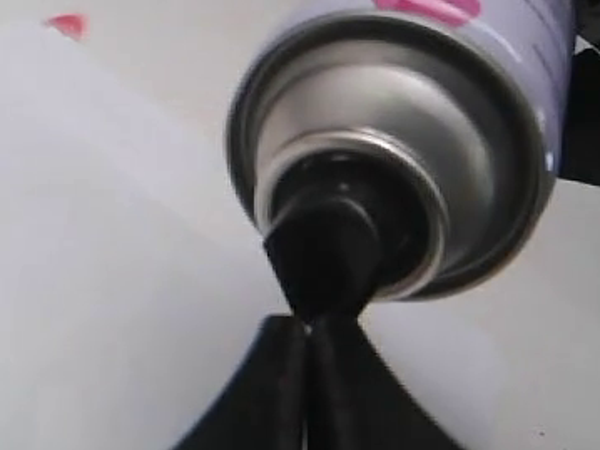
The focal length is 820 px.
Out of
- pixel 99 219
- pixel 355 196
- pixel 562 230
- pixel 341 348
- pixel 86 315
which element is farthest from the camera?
pixel 562 230

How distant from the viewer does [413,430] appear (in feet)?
0.278

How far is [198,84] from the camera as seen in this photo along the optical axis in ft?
1.162

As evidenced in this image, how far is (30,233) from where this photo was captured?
0.814 feet

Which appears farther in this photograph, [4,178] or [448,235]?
[4,178]

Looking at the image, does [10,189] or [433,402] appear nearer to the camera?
[10,189]

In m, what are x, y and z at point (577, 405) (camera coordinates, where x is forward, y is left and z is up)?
(0.347, -0.115, -0.075)

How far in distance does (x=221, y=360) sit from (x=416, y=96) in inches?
5.66

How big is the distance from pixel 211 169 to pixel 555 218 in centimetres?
22.3

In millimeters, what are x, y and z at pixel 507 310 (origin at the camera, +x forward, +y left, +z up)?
(367, -92, -38)

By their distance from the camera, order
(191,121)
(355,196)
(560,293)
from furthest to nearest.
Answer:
1. (560,293)
2. (191,121)
3. (355,196)

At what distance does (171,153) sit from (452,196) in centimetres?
18.8

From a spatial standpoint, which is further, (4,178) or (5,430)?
(4,178)

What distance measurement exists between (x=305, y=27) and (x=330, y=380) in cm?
7.1

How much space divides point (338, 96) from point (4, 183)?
0.502ft

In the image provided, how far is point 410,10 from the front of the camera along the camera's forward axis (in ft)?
0.454

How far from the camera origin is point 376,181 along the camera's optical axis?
0.438ft

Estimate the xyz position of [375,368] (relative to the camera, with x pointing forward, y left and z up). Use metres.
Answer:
(0.099, -0.009, -0.017)

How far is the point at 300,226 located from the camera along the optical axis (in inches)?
5.04

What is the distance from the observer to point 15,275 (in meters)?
0.236

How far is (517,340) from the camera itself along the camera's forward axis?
0.355 meters

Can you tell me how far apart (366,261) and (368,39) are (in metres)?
0.039

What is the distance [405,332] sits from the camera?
31.5cm
